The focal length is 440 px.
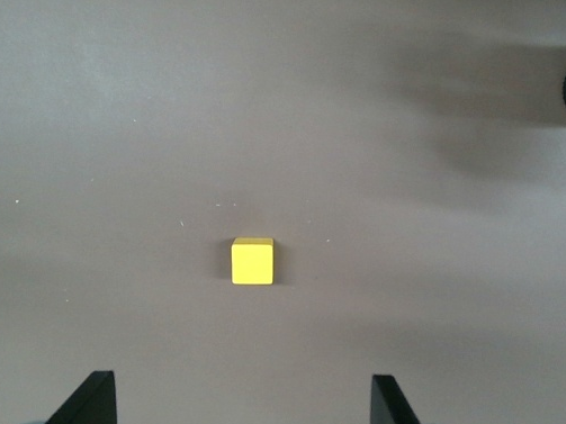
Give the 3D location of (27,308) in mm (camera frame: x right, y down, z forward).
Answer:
(-352, 133, 586)

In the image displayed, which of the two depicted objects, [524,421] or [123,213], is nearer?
[123,213]

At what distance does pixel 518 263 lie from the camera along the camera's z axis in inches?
22.74

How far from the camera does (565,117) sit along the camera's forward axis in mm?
552

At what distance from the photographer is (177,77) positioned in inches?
21.47

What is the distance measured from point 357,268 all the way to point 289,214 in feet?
0.378

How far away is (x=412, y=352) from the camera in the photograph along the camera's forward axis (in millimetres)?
594

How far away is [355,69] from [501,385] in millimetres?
475

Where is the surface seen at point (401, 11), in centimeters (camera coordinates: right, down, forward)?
(14.3, -24.3, 53.5)

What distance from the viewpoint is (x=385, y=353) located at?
1.951ft

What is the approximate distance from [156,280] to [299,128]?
276 mm

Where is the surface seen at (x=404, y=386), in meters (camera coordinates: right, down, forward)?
(0.170, 0.244, 0.601)

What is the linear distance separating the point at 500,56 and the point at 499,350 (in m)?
0.386

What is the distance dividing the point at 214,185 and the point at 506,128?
378 millimetres

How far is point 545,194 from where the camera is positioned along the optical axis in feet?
1.854

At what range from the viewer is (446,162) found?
0.560 meters

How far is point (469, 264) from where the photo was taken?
57.8 cm

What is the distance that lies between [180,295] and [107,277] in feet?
0.333

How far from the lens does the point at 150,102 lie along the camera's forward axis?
549mm

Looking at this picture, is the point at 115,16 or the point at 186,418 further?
the point at 186,418

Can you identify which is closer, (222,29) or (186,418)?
(222,29)
